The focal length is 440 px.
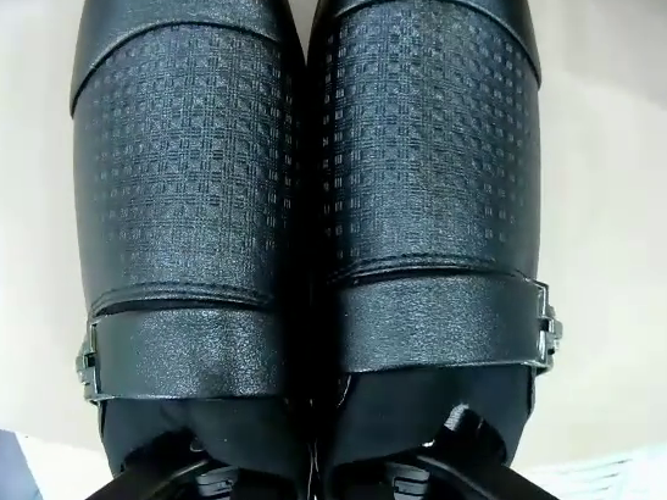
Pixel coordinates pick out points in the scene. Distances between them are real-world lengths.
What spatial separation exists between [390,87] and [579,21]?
0.151 metres

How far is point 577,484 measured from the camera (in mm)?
503

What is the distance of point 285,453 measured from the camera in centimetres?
9.7

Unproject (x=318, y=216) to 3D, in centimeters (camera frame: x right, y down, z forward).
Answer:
(-0.4, -0.8, 11.1)

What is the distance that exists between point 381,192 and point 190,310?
5.0 cm

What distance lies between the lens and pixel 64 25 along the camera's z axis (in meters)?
0.157

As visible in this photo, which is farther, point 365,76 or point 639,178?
point 639,178

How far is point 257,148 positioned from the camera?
0.101 metres

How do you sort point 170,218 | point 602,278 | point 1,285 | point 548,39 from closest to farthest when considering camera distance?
1. point 170,218
2. point 548,39
3. point 1,285
4. point 602,278

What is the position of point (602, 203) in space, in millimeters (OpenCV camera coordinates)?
(147, -26, 210)

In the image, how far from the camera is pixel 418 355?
94 millimetres

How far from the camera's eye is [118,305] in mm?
96

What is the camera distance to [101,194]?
9.8 cm

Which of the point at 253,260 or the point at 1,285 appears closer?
the point at 253,260

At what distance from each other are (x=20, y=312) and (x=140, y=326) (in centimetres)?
17.7

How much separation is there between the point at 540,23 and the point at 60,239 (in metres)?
0.258

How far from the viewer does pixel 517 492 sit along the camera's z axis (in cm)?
8.0

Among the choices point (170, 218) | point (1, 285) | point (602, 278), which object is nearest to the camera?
point (170, 218)

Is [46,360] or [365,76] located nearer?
[365,76]

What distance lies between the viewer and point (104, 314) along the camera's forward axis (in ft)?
0.324

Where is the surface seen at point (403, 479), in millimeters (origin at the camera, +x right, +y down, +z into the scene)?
(17, 53, 92)

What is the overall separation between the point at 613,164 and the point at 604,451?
0.237 m

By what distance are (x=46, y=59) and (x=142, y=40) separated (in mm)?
116
